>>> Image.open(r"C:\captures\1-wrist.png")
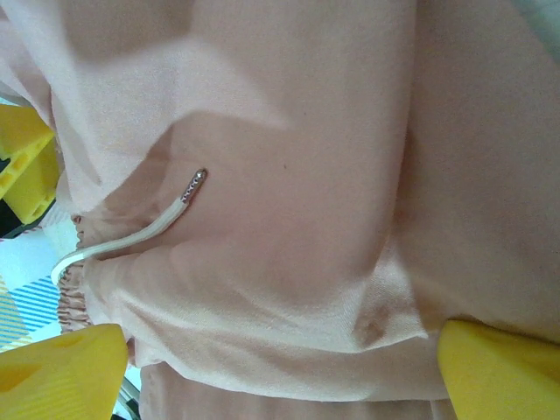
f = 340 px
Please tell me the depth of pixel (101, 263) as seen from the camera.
6 inches.

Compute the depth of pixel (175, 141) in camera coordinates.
5 inches.

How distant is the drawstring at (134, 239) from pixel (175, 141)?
2 inches.

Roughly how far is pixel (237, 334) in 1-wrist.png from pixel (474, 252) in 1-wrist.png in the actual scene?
3 inches.

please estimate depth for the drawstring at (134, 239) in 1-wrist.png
6 inches.

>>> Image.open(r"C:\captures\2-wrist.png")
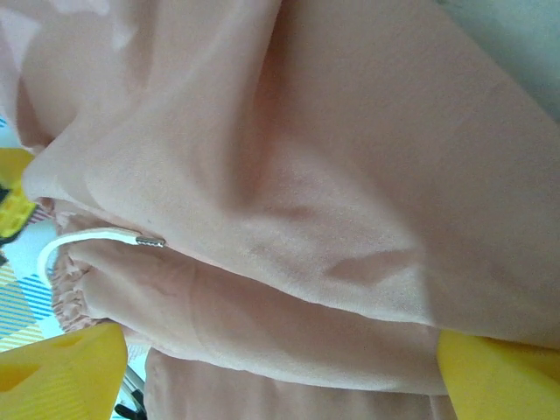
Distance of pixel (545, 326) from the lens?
3 inches.

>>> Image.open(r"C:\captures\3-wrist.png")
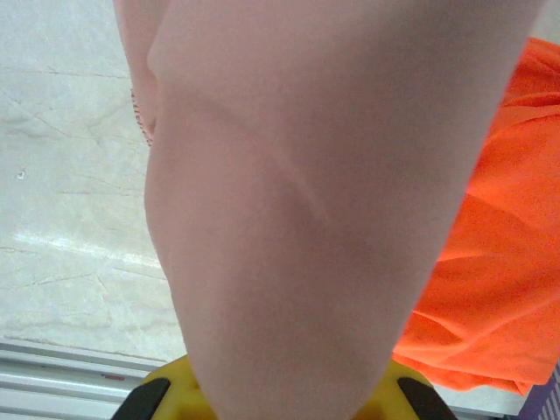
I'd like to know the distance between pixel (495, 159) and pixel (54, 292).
15 inches.

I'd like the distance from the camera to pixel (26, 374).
13 inches.

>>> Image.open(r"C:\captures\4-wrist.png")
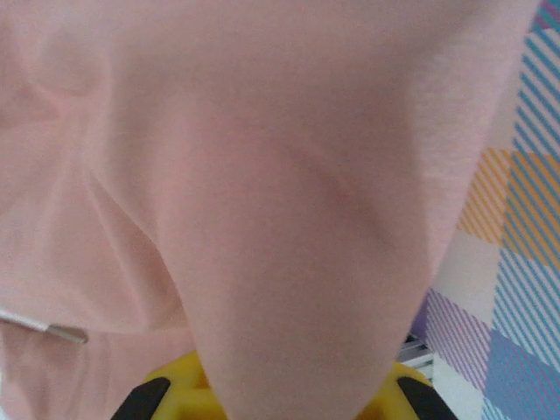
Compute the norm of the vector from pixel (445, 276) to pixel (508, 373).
4 inches.

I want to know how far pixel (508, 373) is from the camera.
13 inches.

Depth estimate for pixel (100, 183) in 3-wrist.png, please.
12 inches.

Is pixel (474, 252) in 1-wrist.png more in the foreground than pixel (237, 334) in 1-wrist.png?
Yep.

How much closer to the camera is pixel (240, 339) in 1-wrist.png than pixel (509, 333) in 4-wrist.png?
8 inches.

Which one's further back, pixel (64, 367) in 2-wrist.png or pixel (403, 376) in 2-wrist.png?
Pixel (403, 376) in 2-wrist.png.

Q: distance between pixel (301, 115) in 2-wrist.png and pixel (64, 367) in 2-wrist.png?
3 inches.

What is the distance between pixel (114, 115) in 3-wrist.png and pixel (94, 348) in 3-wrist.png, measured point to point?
9 inches.

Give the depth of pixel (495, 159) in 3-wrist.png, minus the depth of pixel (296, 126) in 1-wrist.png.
6 inches.

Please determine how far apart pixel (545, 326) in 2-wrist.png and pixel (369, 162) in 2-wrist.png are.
2 inches.

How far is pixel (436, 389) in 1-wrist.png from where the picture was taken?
4 inches.

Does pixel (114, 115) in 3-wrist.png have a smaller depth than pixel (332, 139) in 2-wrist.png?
Nope.

